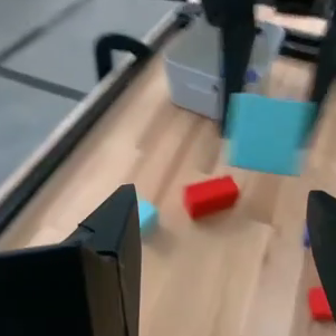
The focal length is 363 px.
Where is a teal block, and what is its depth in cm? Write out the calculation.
Pixel: (267, 134)
Edge pixels: (263, 172), (274, 98)
Size in the image = √((274 − 263)² + (172 − 98)²) = 75 px
Physical size ≈ 2.9 cm
Distance = focal length × physical size / size in the image = 363 × 2.9 / 75 = 14.0 cm
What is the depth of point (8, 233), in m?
0.39
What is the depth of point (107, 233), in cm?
6.9
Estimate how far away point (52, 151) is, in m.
0.46
